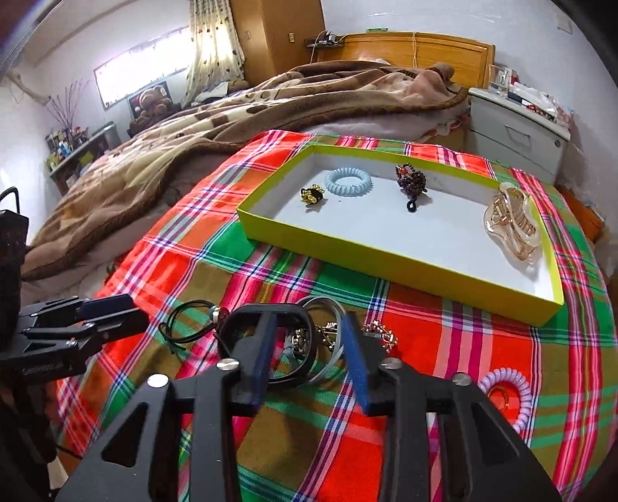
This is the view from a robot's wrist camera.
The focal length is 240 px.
[request] How far does pixel <460, 255> lie from the point of view of this shot?
[reply] 17.1 centimeters.
[request] From the camera, how far is pixel <407, 188>?
[reply] 21.9 centimeters.
[request] In this picture, how far from the camera is pixel <202, 360>?
[reply] 14.5 centimeters.
[request] If I'm looking through this camera, how far away is pixel <199, 312>?
[reply] 17.1 centimeters.
